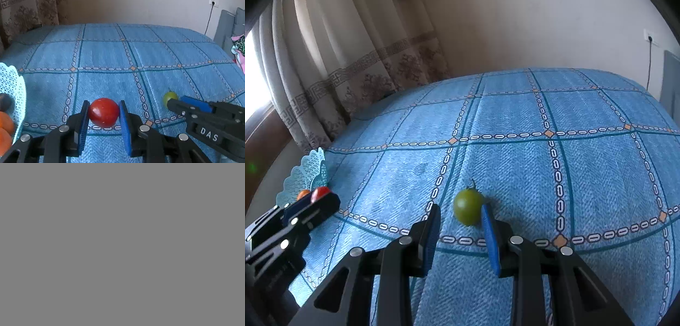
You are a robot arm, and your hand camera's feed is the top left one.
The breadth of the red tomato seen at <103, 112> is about 26 millimetres.
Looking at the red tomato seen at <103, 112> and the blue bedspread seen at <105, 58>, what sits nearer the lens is the red tomato.
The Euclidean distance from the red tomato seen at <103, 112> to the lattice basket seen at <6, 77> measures 200 millimetres.
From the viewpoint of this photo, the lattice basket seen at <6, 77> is 189 millimetres away.
